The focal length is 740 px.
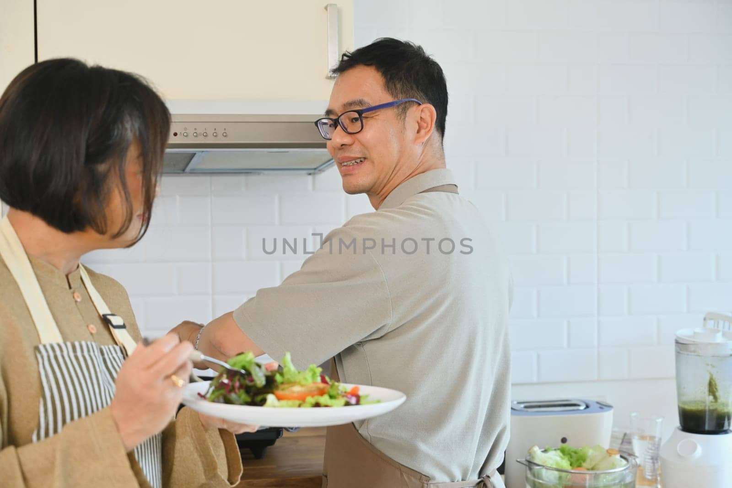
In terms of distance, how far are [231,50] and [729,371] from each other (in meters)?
1.70

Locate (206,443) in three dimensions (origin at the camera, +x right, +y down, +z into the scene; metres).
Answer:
(-0.25, 0.31, 1.16)

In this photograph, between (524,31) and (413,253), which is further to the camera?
(524,31)

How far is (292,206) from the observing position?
8.05 ft

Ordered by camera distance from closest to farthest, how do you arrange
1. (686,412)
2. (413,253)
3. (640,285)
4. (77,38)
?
(413,253) → (77,38) → (686,412) → (640,285)

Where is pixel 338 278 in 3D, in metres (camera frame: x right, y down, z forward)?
(-0.05, 0.06, 1.34)

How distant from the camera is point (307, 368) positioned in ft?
4.00

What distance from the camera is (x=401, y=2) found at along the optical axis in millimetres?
2467

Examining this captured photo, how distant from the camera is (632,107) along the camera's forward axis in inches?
104

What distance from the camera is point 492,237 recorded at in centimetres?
151

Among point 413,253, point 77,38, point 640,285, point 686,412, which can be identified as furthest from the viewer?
point 640,285

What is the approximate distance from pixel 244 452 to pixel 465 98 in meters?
1.36

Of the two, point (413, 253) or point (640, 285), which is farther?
point (640, 285)

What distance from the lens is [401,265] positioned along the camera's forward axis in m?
1.32

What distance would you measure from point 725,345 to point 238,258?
1.52 m

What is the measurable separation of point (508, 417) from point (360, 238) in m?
0.52

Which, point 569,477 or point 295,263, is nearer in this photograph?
point 569,477

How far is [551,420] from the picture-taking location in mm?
2195

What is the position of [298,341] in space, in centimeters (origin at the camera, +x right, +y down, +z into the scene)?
(-12, 17, 131)

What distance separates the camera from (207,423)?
116 centimetres

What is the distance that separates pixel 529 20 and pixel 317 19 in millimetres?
943

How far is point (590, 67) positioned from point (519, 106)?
0.31 meters

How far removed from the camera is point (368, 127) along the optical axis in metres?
1.64
